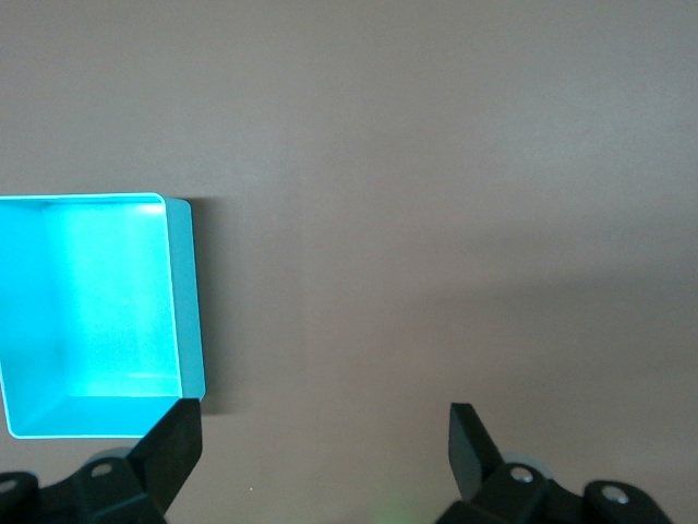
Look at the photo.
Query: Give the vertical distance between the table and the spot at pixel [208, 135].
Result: 0.000 m
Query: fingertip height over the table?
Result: 0.454 m
